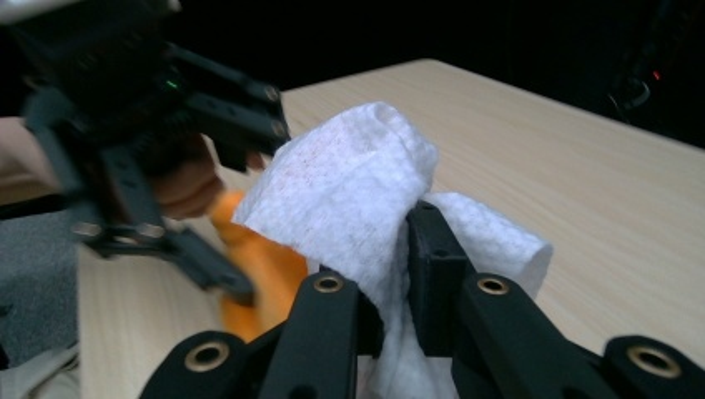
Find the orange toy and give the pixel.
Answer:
(258, 256)

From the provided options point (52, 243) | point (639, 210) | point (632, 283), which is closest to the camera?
point (632, 283)

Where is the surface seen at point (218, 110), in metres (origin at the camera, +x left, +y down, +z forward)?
(0.063, -0.042, 0.169)

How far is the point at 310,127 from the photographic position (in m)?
0.478

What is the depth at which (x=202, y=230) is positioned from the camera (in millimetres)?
315

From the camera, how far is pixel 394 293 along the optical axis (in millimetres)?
83

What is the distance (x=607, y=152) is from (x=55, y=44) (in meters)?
0.483

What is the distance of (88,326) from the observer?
9.43 inches

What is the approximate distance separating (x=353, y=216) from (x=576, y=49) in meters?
1.738

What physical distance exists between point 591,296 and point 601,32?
1.546 metres

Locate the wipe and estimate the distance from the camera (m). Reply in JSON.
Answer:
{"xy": [358, 190], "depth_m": 0.087}

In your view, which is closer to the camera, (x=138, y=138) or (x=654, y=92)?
(x=138, y=138)

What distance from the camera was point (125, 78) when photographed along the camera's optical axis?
16.1cm

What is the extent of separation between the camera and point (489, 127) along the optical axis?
1.523 feet

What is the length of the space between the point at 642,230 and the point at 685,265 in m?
0.040

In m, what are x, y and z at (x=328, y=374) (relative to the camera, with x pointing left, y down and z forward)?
(0.003, 0.024, 0.048)

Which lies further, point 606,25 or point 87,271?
point 606,25

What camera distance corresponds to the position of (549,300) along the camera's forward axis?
0.247 meters

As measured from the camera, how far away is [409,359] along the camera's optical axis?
7.9cm
